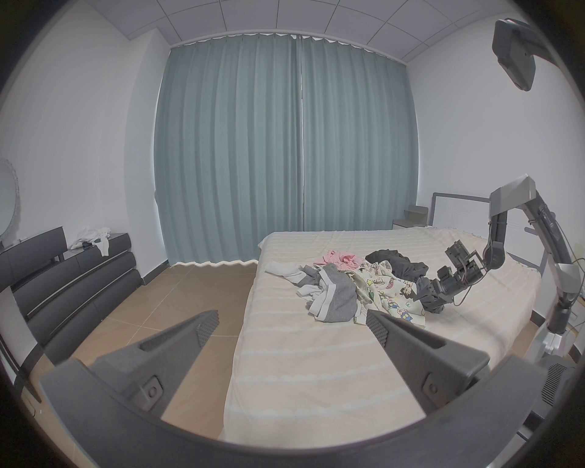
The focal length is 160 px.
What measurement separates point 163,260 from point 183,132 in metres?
1.49

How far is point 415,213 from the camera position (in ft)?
5.72

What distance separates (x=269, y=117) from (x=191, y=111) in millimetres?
892

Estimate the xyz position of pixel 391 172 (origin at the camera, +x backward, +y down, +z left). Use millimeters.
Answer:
(-1733, -792, -1274)

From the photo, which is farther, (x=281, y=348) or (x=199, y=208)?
(x=199, y=208)

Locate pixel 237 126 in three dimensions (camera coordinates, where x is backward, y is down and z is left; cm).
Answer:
(-141.4, -113.0, 57.5)

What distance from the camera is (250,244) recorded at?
5.870 ft

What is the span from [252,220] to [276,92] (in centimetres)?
144.5

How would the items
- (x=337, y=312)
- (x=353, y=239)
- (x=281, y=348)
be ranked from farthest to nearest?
(x=353, y=239), (x=337, y=312), (x=281, y=348)

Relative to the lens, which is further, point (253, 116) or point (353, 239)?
point (253, 116)

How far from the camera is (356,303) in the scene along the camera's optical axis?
487 millimetres

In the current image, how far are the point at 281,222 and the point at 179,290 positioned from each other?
4.063 ft

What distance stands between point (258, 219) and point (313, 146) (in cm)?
99.5

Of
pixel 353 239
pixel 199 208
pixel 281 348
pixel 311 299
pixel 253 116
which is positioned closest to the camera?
pixel 281 348

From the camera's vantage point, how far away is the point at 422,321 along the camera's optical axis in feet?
1.19

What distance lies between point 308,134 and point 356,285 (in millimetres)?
1582

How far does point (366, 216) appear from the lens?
72.80 inches

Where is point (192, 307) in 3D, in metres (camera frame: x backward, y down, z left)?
(-1.031, 0.570, 0.773)

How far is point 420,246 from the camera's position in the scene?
1.00 metres

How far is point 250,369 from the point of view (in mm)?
287

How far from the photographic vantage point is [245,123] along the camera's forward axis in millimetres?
1416

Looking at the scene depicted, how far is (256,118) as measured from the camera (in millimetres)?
1409

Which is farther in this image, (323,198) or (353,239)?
(323,198)
